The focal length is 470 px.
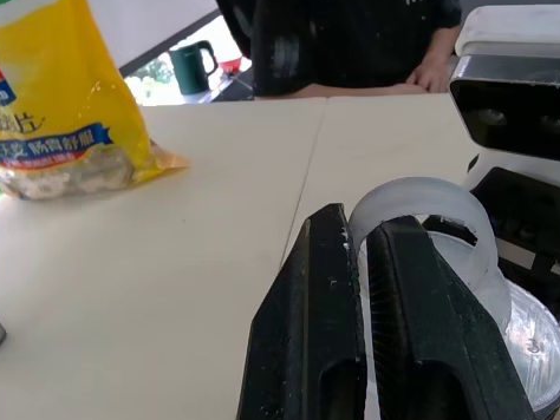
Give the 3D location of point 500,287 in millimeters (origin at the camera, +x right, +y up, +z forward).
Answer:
(54, -19, 112)

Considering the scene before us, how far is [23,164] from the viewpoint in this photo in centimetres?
48.2

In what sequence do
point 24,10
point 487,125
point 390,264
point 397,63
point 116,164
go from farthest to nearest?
point 397,63, point 116,164, point 24,10, point 487,125, point 390,264

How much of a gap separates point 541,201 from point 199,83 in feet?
5.006

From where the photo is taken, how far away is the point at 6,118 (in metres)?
0.451

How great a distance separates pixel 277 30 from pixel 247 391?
85.3 cm

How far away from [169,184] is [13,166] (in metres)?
0.157

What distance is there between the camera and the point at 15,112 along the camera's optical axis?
1.450 feet

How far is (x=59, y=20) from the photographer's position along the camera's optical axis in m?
0.427

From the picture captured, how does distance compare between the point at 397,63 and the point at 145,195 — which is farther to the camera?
the point at 397,63

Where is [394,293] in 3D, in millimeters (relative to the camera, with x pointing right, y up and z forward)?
(17, -12, 68)

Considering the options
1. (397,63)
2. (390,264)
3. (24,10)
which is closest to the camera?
(390,264)

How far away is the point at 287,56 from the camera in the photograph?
84.9 centimetres

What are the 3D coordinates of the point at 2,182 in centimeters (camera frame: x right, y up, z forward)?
(-29.7, 3.0, 51.1)

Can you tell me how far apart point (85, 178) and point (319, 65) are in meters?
0.532

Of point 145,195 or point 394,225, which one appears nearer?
point 394,225

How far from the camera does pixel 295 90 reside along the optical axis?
0.870 metres

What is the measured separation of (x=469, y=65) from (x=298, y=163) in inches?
16.17

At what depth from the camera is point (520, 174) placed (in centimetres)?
16.3

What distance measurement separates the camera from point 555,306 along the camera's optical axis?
148 millimetres

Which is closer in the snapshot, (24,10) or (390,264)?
(390,264)

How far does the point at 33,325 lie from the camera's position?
393 mm

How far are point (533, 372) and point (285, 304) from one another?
86 mm
